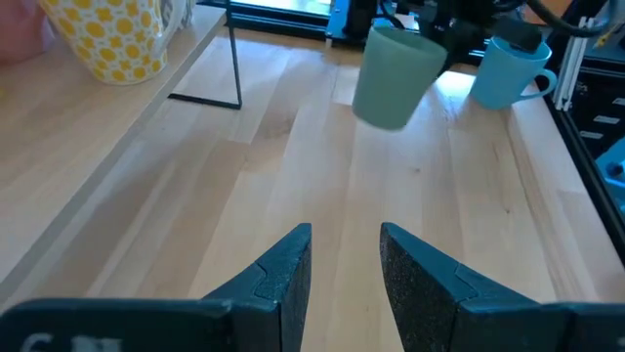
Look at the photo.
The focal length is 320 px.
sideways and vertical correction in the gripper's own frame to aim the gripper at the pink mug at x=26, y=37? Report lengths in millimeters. left 263, up 78
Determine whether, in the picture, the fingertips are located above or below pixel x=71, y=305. above
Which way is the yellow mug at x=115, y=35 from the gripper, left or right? left
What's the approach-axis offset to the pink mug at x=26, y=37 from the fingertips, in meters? 0.202
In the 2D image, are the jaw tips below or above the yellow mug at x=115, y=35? below
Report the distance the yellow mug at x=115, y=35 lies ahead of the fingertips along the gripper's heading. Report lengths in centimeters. 16.4
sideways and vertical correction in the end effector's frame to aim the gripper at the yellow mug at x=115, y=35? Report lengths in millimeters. left 162, up 77
